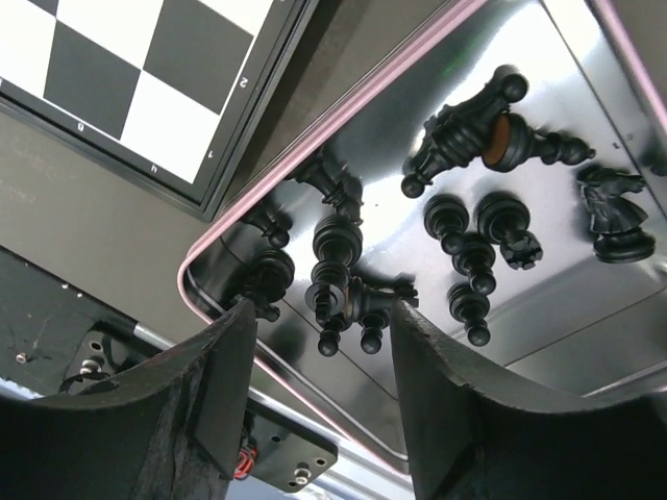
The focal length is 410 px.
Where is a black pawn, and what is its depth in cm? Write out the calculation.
Position in the image: (469, 306)
Endpoints: (451, 315), (486, 315)
Size in pixels = 486 − 451 = 35 px
Real size ≈ 1.7 cm
Distance from the camera = focal length × real size ÷ size in pixels = 410 × 1.7 ÷ 35 = 19.9 cm
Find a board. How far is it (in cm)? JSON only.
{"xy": [153, 83], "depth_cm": 16.7}
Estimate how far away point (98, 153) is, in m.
0.18
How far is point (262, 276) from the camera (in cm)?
20.8
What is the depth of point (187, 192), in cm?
19.2
